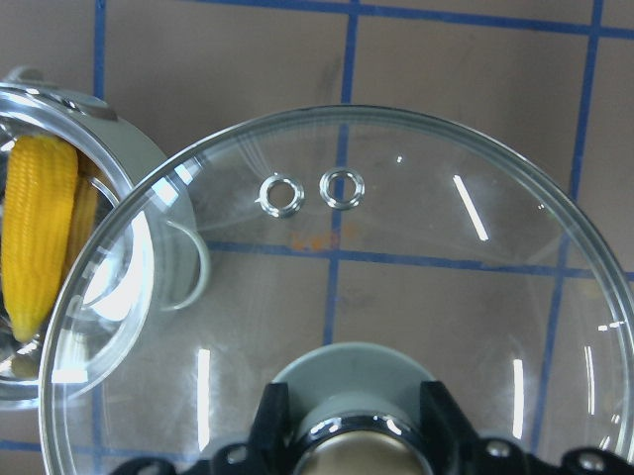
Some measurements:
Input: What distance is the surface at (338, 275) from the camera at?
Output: about 429 mm
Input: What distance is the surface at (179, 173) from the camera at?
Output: about 196 mm
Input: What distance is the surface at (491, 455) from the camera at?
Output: about 107 mm
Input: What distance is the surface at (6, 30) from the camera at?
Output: about 436 mm
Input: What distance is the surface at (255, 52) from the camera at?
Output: about 441 mm
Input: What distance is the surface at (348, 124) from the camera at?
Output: about 203 mm
